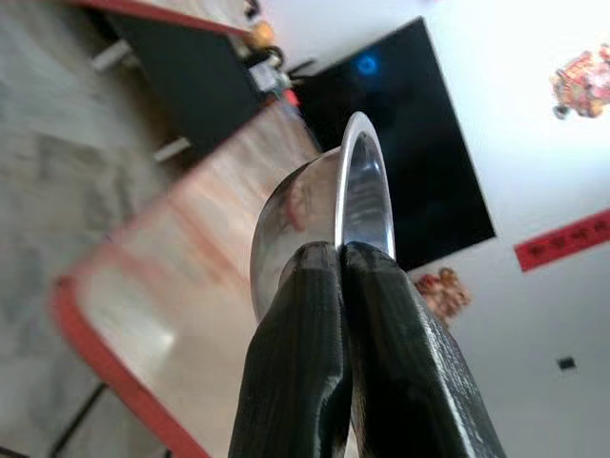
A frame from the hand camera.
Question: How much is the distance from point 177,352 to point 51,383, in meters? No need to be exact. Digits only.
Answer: 0.88

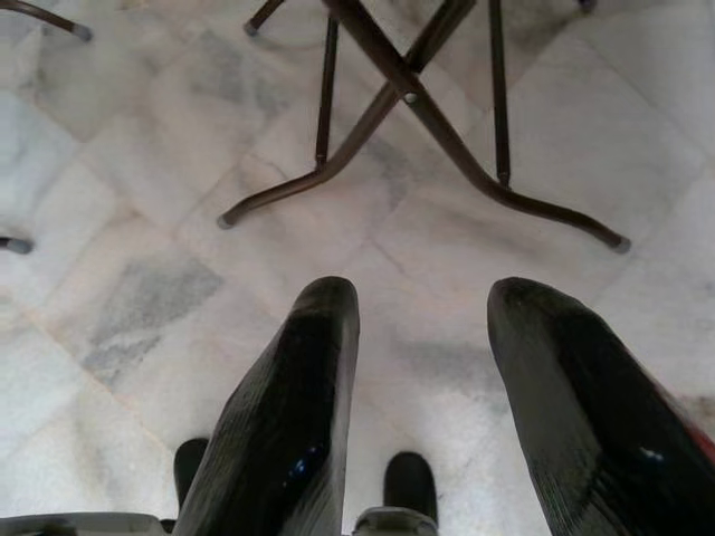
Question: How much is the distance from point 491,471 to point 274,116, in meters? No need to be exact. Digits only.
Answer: 0.69

